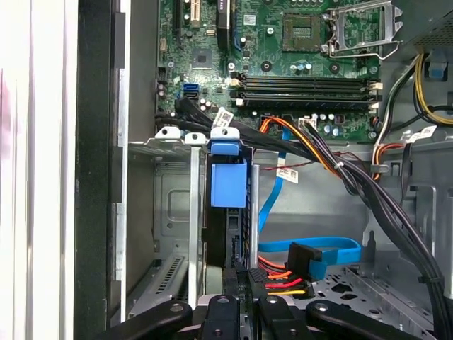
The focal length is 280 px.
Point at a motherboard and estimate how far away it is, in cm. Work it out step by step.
Location: (257, 59)
Endpoints: (158, 71), (379, 71)
Size in pixels = 379 - 158 = 221 px
Actual size ~ 24.2 cm
Distance = focal length * actual size / size in pixels = 280 * 24.2 / 221 = 30.7 cm
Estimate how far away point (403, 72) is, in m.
0.31
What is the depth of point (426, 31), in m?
0.25
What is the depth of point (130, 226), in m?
0.22
